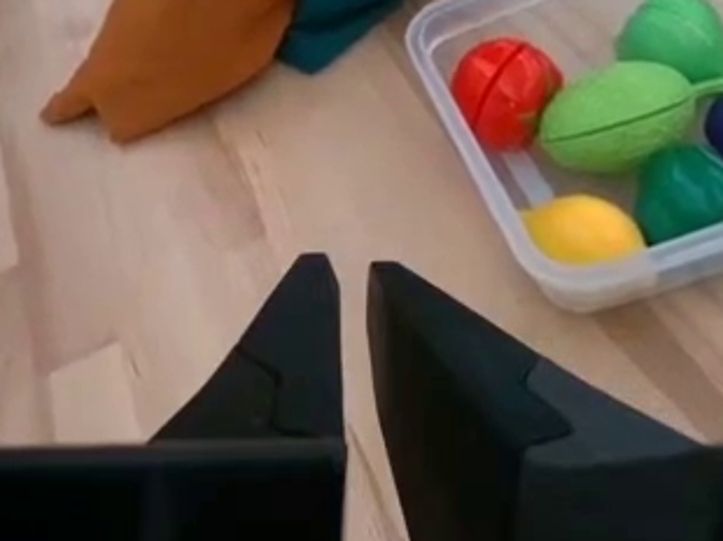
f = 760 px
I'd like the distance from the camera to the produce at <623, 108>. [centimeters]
It's about 33.9 cm away.

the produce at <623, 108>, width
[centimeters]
Roughly 4.4 cm.

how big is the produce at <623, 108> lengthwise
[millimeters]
Best guess, 67 mm.

